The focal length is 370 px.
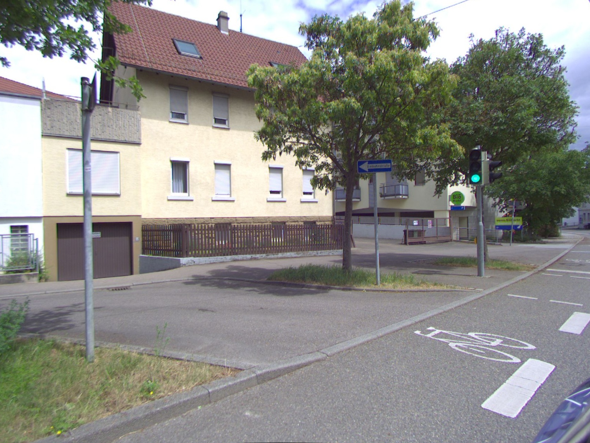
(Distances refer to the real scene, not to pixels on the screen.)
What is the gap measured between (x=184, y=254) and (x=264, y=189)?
6.01 m

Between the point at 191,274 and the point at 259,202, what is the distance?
23.3 feet

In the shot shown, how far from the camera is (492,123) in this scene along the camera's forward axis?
1097 cm

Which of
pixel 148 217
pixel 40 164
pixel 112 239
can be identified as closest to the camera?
pixel 40 164

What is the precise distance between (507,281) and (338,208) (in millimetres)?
26769

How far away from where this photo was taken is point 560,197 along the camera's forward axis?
29229 millimetres

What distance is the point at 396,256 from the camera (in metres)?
15.5

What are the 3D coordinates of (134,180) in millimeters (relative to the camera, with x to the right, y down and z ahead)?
(-6244, -1531, 13979)

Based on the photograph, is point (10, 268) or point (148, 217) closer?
point (10, 268)

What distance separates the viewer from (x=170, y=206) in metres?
15.2

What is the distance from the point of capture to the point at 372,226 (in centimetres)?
2823

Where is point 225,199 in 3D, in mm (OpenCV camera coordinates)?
(-3186, -956, 16511)

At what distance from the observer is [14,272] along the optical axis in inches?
443

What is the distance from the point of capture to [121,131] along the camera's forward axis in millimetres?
13710

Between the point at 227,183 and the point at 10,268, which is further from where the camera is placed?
the point at 227,183

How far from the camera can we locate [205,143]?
52.5ft

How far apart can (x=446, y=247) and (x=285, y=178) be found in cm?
1001

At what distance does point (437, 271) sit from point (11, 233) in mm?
13568

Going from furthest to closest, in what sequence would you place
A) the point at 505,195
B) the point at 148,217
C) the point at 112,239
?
the point at 505,195 → the point at 148,217 → the point at 112,239

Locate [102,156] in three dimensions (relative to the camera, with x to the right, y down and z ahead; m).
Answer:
(-7.17, -2.32, 13.39)

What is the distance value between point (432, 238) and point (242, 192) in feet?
46.4

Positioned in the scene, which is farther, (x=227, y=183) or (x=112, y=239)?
(x=227, y=183)

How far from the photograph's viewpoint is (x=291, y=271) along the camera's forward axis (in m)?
9.69
